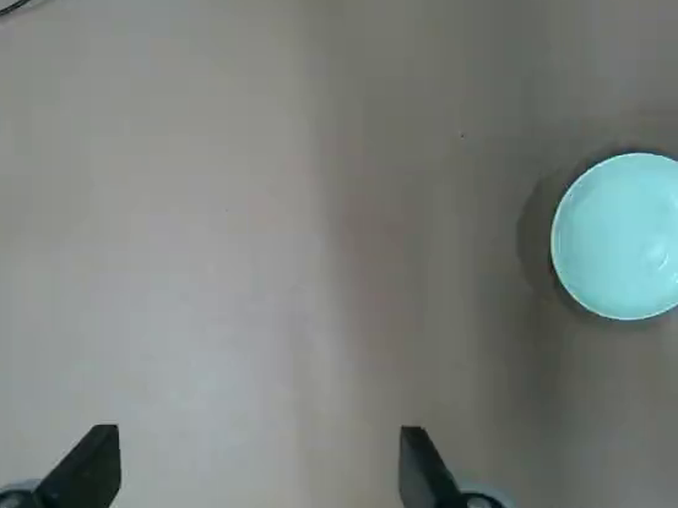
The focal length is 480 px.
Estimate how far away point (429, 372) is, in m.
0.602
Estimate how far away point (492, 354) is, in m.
0.600
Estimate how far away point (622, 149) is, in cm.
57.3
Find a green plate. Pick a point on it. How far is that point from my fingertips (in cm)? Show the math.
Where the fingertips would meet: pixel (262, 433), depth ≈ 15.6 cm
Green plate: pixel (618, 235), depth ≈ 57.5 cm
Forward = object depth - fingertip depth = 57.5 - 15.6 = 41.9 cm
Right of the fingertips ≈ 41.2 cm
Down from the fingertips ≈ -10.5 cm
Distance = √(forward² + right² + down²) = √(41.9² + 41.2² + (-10.5)²) = 59.7 cm
